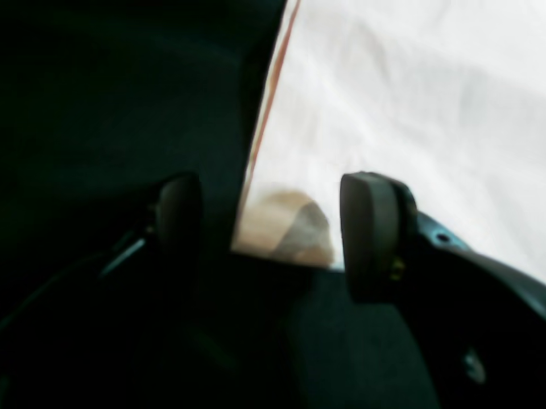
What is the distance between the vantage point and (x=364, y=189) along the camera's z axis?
0.288 ft

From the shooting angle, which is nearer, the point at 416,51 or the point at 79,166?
the point at 79,166

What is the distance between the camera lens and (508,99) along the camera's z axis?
16.3 centimetres

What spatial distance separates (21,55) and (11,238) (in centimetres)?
7.4

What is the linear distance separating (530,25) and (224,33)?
0.628 ft

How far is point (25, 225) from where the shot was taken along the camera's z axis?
105mm

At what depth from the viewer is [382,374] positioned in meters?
0.11

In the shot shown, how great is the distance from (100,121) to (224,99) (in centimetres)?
4.9

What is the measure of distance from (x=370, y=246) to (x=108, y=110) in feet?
0.36

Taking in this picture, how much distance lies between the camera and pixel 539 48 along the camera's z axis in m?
0.18

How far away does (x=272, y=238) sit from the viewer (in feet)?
0.39

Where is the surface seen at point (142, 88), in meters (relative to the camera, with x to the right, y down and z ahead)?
(-0.053, -0.047, 0.127)

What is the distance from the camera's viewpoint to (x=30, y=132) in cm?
11.4

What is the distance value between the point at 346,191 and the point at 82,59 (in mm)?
118

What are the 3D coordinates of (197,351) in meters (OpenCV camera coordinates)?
(-0.025, 0.049, 0.102)

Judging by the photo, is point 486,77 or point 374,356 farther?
point 486,77

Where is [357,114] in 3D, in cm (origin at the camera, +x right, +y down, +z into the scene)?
(3.9, -4.1, 14.1)

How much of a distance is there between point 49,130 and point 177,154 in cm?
4.6

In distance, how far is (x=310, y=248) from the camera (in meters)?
0.12

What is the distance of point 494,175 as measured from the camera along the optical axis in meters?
0.15
